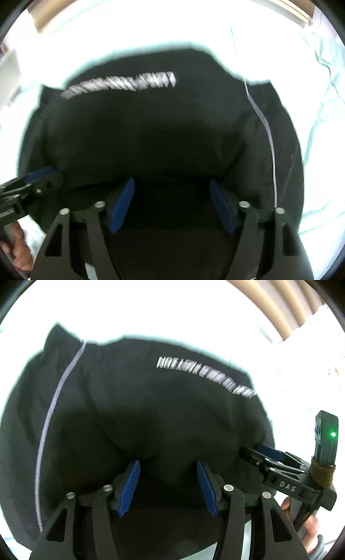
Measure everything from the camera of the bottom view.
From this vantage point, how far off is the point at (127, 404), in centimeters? 14
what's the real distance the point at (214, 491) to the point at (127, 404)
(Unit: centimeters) 12
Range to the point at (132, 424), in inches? 5
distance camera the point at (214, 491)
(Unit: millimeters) 73
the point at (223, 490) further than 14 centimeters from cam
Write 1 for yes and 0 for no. 0
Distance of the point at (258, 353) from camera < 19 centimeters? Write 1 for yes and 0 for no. 0
